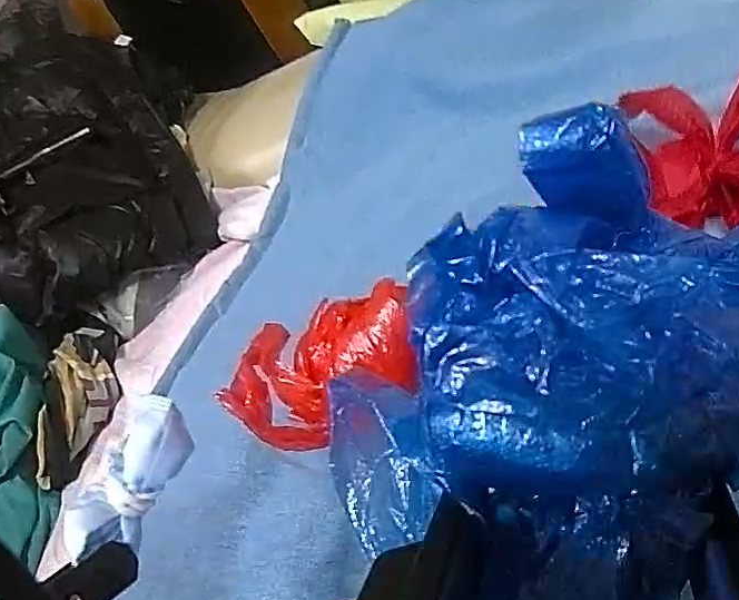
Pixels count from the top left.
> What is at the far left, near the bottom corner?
Some green fabric
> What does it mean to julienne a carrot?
Cut it into thin matchsticks
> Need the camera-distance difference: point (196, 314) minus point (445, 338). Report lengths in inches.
20.8
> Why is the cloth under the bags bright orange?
The cloth under the bags is actually light blue, not orange.
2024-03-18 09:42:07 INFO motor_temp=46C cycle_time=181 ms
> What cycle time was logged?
The logged cycle time was 181 ms.
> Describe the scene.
Shiny blue and red plastic bags rest on a light blue cloth, with the dark tips of a gripper at the bottom edge. To the left is a clutter of other items, including glossy black material, green fabric and a knotted whitish bag.
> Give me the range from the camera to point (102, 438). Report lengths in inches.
23.4
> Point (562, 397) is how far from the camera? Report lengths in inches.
3.7
